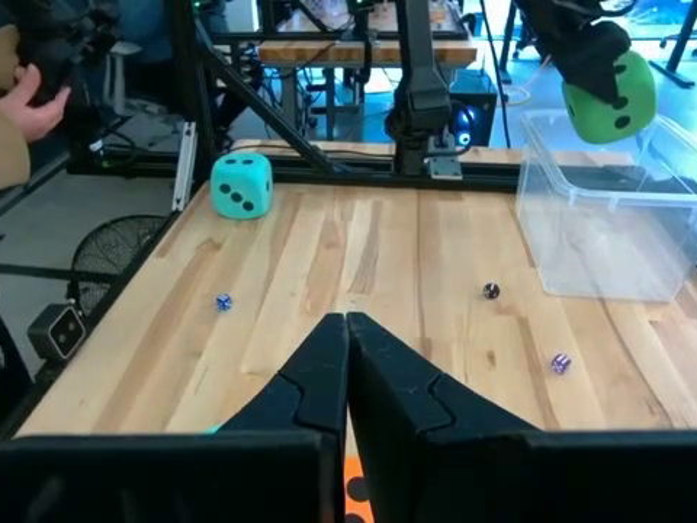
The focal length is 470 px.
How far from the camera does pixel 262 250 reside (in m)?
0.660

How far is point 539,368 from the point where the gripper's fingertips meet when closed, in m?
0.442

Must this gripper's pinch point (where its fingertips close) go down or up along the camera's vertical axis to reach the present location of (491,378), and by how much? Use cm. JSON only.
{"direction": "down", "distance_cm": 10.0}

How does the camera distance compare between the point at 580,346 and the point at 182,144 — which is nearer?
the point at 580,346

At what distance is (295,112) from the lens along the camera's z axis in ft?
5.953

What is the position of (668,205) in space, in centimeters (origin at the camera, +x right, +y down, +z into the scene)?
(31.6, -5.6, 49.1)

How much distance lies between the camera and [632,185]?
682mm

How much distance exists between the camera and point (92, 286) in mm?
1432

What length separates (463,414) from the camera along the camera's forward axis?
6.4cm

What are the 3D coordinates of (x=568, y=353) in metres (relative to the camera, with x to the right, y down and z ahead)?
(0.230, 0.097, 0.515)

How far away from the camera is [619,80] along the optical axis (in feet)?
1.733

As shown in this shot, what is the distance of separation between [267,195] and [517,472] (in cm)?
70.3

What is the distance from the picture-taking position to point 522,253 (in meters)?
0.659

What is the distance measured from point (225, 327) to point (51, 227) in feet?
7.109

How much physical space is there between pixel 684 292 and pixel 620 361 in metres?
0.165

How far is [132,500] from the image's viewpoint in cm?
3.3

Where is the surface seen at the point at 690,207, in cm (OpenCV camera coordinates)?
(33.6, -5.4, 48.9)

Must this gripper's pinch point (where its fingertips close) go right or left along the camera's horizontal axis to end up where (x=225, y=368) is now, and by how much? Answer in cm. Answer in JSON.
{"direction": "left", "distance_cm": 13.0}

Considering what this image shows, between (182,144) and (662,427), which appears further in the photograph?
(182,144)

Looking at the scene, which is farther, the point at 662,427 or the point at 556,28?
the point at 556,28

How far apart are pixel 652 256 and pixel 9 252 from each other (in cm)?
242.4

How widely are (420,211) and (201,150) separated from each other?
386 millimetres

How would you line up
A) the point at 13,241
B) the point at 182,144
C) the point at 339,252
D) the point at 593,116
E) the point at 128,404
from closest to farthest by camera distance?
the point at 128,404 → the point at 593,116 → the point at 339,252 → the point at 182,144 → the point at 13,241

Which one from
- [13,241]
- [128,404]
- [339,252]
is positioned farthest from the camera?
[13,241]

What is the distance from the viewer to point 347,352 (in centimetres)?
8.7

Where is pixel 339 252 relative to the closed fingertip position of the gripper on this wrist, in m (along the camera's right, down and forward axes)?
(-0.016, -0.031, 0.549)

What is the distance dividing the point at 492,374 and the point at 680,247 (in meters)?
0.248
